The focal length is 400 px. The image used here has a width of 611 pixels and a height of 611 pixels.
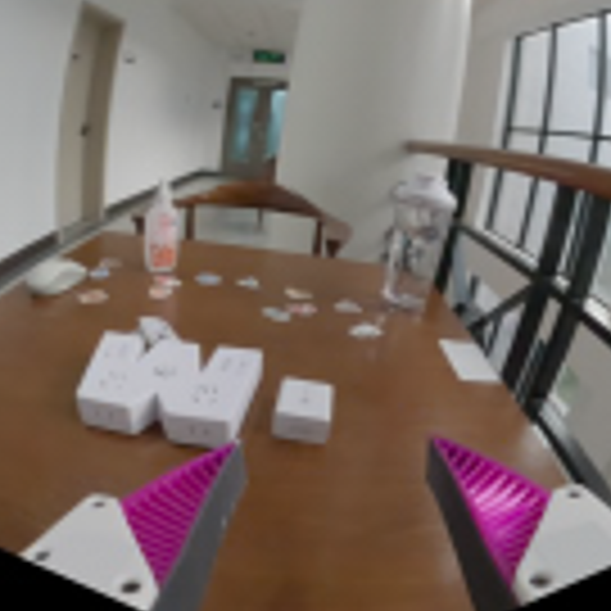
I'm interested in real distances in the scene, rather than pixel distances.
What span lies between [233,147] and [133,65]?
3.643 m

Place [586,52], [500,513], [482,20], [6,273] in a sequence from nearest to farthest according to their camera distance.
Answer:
[500,513], [6,273], [586,52], [482,20]

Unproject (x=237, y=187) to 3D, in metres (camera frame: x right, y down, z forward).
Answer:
(-0.230, -0.391, 1.271)

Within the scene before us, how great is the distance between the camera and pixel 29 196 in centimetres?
231.2

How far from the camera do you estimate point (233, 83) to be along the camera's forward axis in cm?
651.8

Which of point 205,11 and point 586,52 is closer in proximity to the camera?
point 586,52

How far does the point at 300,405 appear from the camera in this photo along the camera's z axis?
31.7 cm

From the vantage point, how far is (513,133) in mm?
5337

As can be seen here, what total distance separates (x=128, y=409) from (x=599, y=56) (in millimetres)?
5482

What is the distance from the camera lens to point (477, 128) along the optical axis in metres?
5.846

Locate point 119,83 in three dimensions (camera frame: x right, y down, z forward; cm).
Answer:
(-193.1, -222.9, 324.1)

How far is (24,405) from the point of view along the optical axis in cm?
28.2

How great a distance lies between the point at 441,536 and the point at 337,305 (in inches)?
15.29

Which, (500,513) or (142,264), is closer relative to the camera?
(500,513)

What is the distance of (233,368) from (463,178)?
93.4 centimetres

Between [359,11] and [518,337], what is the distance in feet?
4.868

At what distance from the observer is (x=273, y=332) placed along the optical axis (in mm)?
482

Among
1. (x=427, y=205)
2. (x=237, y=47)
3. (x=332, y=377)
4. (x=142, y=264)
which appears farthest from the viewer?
(x=237, y=47)

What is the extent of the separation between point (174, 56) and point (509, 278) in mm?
5227

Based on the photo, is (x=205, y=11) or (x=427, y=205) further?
(x=205, y=11)

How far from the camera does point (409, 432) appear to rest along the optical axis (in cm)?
33.9

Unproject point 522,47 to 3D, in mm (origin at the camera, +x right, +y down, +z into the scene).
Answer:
(3516, -4233, 4710)

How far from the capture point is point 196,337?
445 mm
